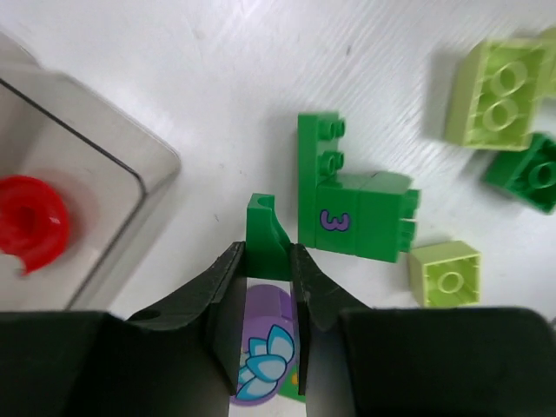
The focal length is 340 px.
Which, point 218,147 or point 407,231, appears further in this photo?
point 218,147

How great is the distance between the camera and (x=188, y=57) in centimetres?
16.4

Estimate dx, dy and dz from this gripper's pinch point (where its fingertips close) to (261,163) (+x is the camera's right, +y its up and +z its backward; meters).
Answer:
(-0.004, 0.043, -0.032)

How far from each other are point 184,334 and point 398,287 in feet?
0.569

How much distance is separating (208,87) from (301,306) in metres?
0.128

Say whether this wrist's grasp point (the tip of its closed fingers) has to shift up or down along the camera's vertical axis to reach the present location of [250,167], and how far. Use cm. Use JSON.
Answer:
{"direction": "up", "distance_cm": 4.1}

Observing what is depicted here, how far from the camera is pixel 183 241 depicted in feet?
0.634

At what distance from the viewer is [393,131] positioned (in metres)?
0.179

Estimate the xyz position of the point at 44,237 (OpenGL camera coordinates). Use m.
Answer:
(-0.119, -0.012, -0.169)

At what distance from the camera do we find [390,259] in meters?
0.148

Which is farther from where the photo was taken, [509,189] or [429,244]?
[429,244]

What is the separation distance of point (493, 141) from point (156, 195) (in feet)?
0.566

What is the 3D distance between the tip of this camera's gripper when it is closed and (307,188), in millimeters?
33

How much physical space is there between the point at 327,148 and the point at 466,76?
0.075 metres

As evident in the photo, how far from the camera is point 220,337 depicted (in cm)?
9.3

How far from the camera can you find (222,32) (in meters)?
0.161

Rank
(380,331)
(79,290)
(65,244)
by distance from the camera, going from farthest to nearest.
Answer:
(79,290), (65,244), (380,331)

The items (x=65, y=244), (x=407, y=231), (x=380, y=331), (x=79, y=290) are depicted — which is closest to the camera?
(x=380, y=331)

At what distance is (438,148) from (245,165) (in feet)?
0.342

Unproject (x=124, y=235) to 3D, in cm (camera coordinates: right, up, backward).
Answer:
(-8.8, -1.3, -19.1)

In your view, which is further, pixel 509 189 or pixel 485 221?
pixel 485 221

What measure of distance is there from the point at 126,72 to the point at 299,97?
0.086m

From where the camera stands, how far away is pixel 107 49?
161mm

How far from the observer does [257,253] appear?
0.135 m

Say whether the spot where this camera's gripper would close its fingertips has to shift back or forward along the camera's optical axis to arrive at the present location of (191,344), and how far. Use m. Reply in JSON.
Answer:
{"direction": "back", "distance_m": 0.083}

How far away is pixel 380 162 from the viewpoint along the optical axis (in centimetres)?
18.4

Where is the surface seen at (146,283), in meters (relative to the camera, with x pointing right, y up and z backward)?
(-0.079, -0.042, -0.200)
